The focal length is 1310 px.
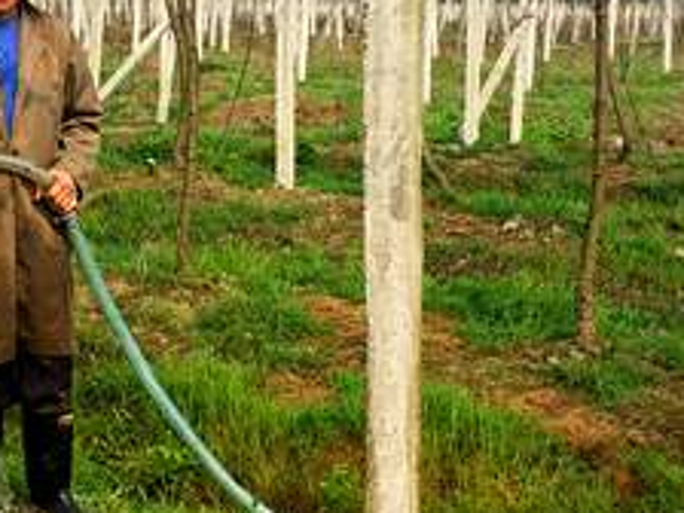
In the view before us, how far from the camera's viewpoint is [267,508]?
530 cm

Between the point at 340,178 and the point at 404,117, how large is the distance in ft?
29.5

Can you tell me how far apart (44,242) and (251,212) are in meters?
5.91

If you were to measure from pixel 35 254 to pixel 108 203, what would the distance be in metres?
6.23

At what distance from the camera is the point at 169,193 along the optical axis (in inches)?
414

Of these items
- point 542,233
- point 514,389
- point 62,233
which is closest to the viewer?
point 62,233

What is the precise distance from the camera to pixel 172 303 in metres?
7.41

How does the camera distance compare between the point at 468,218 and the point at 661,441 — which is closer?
the point at 661,441

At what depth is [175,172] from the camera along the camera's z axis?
37.6 feet

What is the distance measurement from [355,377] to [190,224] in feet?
11.6

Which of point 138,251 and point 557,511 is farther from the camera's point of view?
point 138,251

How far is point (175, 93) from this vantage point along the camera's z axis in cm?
1871

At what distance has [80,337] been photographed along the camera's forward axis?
6.79 m

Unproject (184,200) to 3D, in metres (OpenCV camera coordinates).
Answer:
(-0.95, -0.34, 7.85)

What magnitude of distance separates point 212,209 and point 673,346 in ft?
13.3

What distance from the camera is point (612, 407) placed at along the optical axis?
642cm

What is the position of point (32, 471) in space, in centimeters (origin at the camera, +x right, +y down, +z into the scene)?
(-102, 71, 433)

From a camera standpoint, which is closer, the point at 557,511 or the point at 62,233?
the point at 62,233

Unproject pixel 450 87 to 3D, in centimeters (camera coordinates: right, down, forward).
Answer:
(193, -304, 2352)

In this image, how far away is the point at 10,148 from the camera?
4.04m

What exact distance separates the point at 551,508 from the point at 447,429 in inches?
23.8

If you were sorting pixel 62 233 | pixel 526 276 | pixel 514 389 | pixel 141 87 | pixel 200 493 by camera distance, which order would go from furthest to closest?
pixel 141 87 → pixel 526 276 → pixel 514 389 → pixel 200 493 → pixel 62 233

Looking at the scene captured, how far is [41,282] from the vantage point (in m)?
4.13
